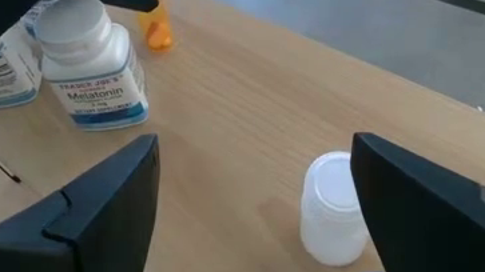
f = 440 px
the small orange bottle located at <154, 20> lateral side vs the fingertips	Left.
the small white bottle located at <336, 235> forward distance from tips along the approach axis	0.054 metres.
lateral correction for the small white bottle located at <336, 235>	Right.
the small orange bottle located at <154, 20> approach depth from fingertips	0.212 metres.
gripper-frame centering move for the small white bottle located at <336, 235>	0.038 metres right / 0.073 metres down.
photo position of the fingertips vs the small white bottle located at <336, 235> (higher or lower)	Higher.
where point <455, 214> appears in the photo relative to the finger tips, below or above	Below.
